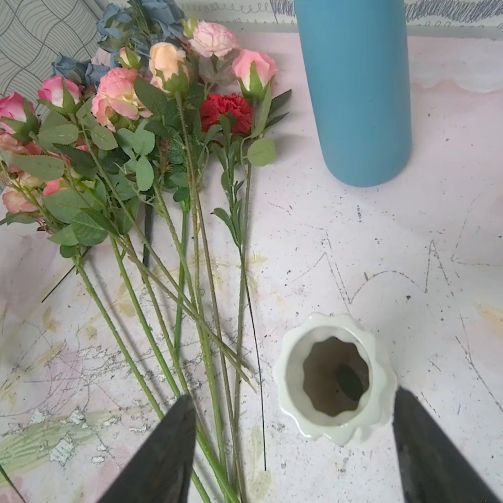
- Along the approach direction, how far is the small white ribbed vase at pixel x=334, y=429 past the fingertips? Measure in cm.
- The small white ribbed vase at pixel x=334, y=429: 3.0cm.
- Going 60cm along the direction the fingers point: short of the red carnation at pixel x=226, y=109 still? Yes or no?
- No
- wrist camera: gripper needs up or down to point at the small white ribbed vase at pixel x=334, y=429?
- Nudge it down.
- The gripper should point straight at the red carnation at pixel x=226, y=109. How far must it move in each in-plane direction? Measure in cm.
- 8.0cm left and 0.6cm up.
- Please say if the small white ribbed vase at pixel x=334, y=429 is on the left or right of the tool.
- The small white ribbed vase at pixel x=334, y=429? right.
